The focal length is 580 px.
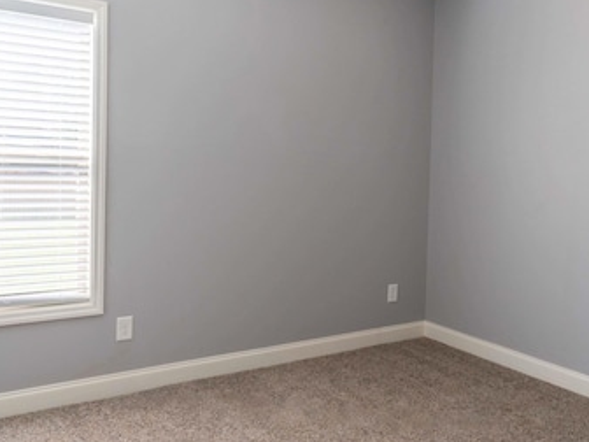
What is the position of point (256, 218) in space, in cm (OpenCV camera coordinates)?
(-22, -2, 357)

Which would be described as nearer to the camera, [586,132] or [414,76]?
[586,132]

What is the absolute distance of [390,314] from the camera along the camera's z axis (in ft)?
13.8

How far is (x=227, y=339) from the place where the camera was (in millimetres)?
3541

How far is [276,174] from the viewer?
142 inches

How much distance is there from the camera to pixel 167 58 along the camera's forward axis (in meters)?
3.17

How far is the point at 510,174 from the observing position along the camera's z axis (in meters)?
3.66

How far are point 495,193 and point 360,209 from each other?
35.6 inches

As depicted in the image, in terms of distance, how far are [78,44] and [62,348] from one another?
153 centimetres

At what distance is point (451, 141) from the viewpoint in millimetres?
4077

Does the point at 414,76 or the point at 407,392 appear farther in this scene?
the point at 414,76

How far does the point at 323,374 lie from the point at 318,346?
1.11 ft

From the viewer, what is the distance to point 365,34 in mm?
3854

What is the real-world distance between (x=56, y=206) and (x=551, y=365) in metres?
2.91

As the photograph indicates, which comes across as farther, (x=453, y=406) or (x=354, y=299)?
(x=354, y=299)

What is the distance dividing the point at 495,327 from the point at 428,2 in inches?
92.1

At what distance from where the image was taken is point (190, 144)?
3.29 metres

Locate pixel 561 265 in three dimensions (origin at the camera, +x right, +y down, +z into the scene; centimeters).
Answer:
(159, 26, 337)

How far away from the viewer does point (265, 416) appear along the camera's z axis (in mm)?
2959

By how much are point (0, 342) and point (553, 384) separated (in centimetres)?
299

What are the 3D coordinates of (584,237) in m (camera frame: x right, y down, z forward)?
(1.67, 0.09, 3.25)
